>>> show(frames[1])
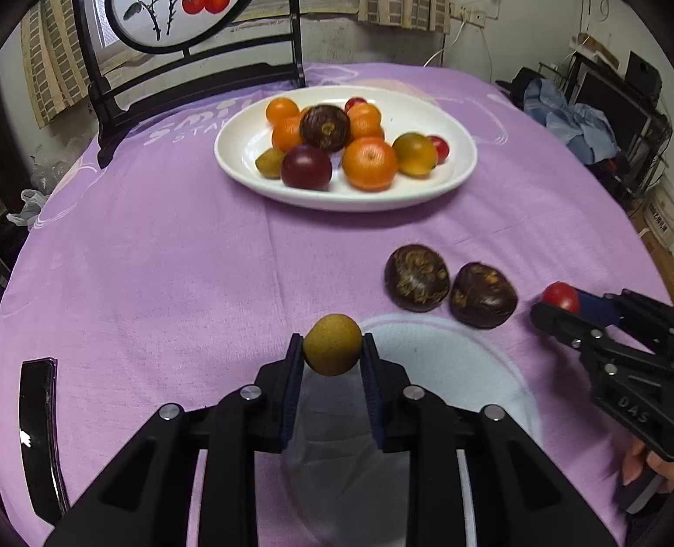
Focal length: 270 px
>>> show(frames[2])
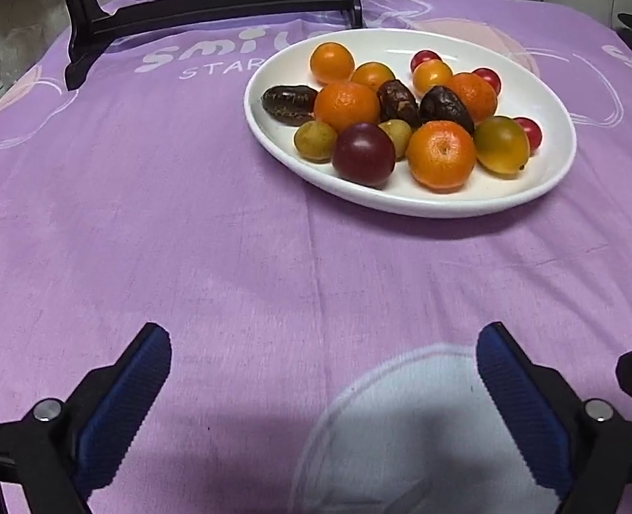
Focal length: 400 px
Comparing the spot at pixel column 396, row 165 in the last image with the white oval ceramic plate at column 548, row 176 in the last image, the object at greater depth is the spot at pixel column 396, row 165 in the last image.
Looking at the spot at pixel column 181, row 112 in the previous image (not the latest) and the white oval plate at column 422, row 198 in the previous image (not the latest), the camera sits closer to the white oval plate at column 422, row 198 in the previous image (not the latest).
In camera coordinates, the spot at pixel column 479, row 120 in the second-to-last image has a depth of 31 cm.
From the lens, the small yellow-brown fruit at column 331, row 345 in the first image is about 11 cm away.
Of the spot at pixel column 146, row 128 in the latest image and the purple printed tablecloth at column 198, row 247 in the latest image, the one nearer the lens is the purple printed tablecloth at column 198, row 247 in the latest image.
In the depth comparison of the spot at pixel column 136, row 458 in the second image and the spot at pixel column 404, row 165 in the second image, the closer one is the spot at pixel column 136, row 458 in the second image.
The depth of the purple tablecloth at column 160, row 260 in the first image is 18 cm.
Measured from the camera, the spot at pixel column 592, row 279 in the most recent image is 21 cm away.
